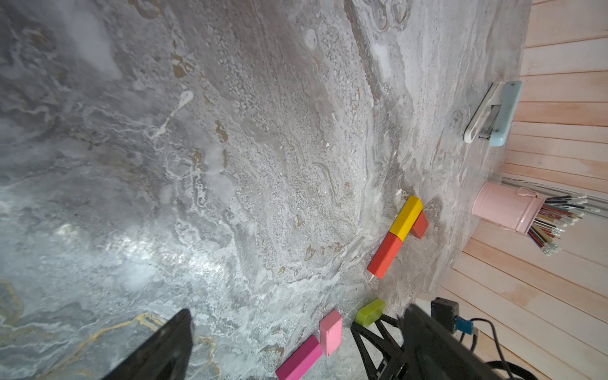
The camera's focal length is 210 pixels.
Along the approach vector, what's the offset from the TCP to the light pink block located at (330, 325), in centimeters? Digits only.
11
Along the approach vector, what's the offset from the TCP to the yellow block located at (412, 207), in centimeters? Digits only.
20
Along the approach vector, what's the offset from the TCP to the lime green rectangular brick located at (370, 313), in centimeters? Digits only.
16
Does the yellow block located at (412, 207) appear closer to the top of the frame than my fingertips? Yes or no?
yes
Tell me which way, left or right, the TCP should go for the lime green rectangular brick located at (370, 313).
right
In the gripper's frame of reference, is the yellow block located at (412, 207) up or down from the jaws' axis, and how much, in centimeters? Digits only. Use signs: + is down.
6
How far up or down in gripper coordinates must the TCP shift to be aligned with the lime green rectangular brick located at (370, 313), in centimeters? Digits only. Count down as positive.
22
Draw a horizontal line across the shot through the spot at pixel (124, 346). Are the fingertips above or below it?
above
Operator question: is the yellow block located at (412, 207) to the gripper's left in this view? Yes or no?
no
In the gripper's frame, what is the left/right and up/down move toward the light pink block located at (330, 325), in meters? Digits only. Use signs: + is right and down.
[0.04, 0.17]
